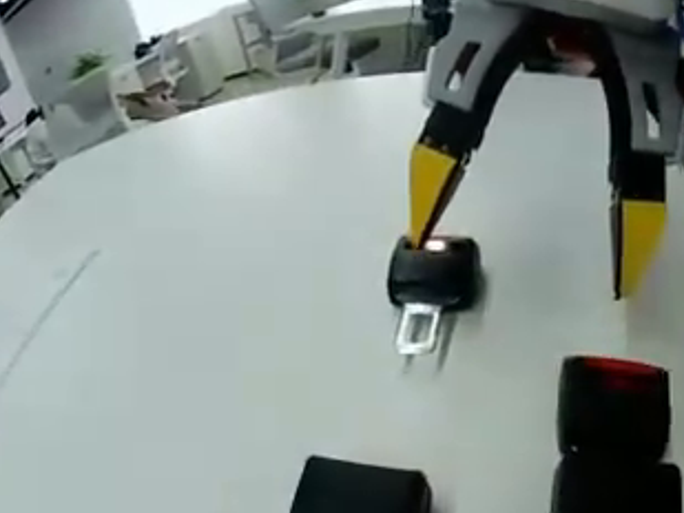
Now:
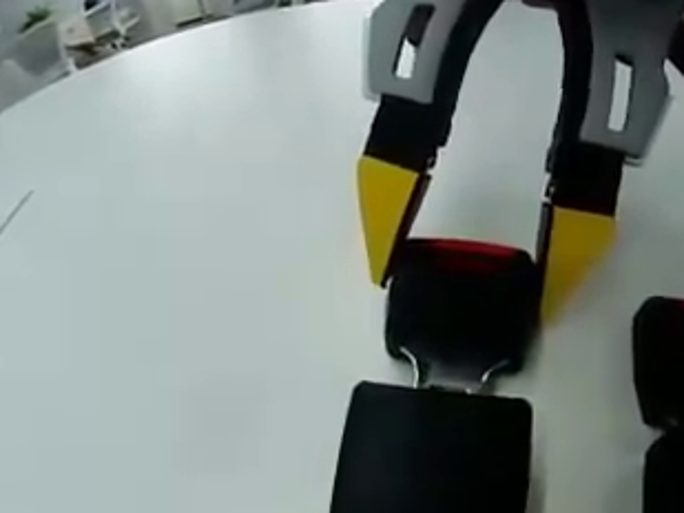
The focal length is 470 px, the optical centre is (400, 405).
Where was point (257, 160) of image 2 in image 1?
[291, 239]
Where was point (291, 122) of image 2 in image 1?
[320, 205]
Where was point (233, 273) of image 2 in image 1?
[266, 333]
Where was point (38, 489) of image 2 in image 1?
[106, 484]
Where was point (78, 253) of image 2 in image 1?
[145, 306]
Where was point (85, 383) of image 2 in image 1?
[148, 409]
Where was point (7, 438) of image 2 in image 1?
[82, 446]
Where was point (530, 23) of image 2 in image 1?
[539, 98]
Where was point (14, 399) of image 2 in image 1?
[89, 416]
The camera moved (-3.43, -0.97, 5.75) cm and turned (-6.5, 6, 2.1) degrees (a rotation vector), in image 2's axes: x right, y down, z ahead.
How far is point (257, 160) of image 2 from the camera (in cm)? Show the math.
In image 1: (291, 239)
Lens distortion: too large to triangulate
Depth ≈ 24.4 cm
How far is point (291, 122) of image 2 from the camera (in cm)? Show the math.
In image 1: (320, 205)
Lens distortion: too large to triangulate
Depth ≈ 26.3 cm
